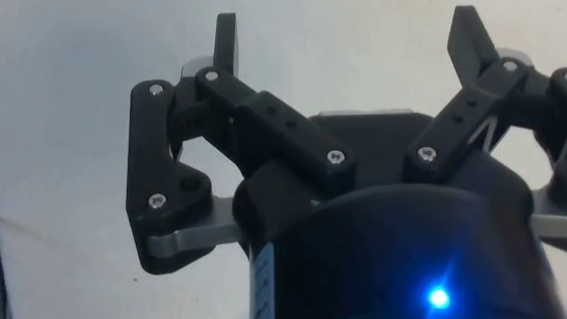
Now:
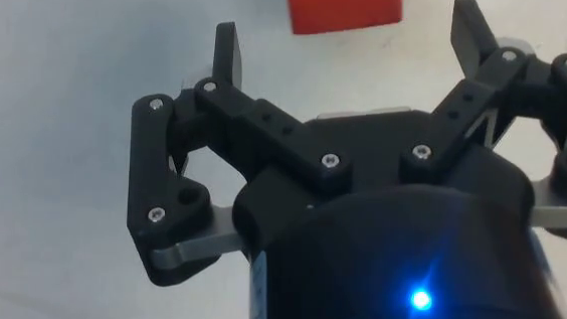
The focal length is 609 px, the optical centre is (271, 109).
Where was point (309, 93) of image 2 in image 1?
[358, 40]
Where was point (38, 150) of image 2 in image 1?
[109, 83]
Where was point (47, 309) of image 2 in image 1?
[83, 251]
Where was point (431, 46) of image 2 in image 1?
[469, 2]
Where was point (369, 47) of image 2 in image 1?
[416, 0]
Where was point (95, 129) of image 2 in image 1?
[163, 65]
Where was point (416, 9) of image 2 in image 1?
out of view
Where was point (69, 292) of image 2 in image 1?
[108, 233]
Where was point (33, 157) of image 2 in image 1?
[103, 90]
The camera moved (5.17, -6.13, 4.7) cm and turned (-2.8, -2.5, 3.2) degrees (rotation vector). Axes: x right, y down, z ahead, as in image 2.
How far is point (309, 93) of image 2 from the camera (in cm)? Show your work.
Match in image 1: (358, 40)
Lens distortion: small
With the camera's turn undone = (358, 40) rotated by (2.8, 2.5, -3.2) degrees = (381, 3)
Disparity in y = 3 - 93 = -90 px
Pixels from centre = 3 - 109 = -106 px
Depth = (focal length * move down - pixels from centre * move ahead) / disparity = (609 * (-6.13) - (-106) * 4.7) / (-90) = (-3733.17 - (-498.2)) / (-90) = -3234.97 / (-90) = 35.9 cm
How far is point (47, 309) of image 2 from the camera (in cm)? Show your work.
Match in image 1: (83, 251)
Lens distortion: small
With the camera's turn undone = (83, 251) rotated by (2.8, 2.5, -3.2) degrees = (121, 228)
Disparity in y = 228 - 309 = -81 px
Pixels from centre = 228 - 109 = 119 px
Depth = (focal length * move down - pixels from centre * move ahead) / disparity = (609 * (-6.13) - 119 * 4.7) / (-81) = (-3733.17 - 559.3) / (-81) = -4292.47 / (-81) = 53.0 cm
